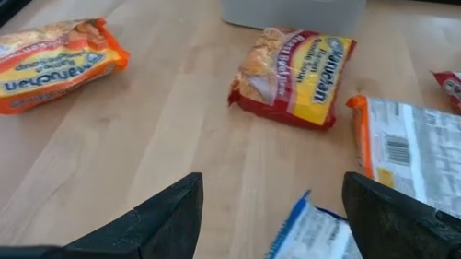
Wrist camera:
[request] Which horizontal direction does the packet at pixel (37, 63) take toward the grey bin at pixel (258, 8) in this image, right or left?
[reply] Right
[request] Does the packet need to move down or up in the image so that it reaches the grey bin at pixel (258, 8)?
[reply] Up
